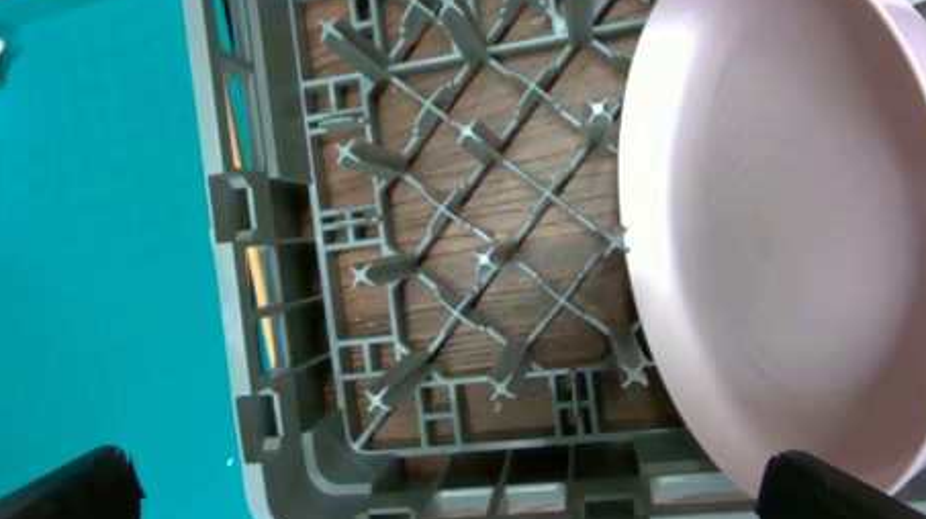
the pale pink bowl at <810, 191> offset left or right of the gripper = Right by 11.7 centimetres.
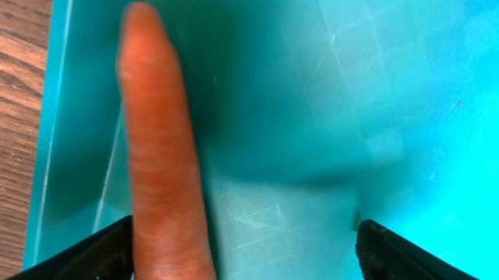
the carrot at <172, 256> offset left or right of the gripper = Left by 2.3 centimetres.
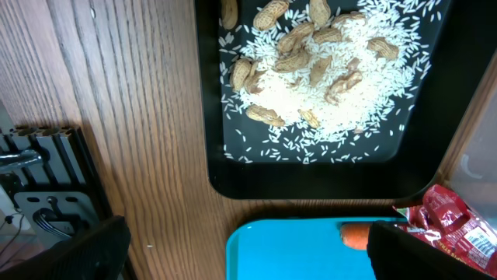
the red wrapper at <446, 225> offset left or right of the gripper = Right by 18.3 centimetres.
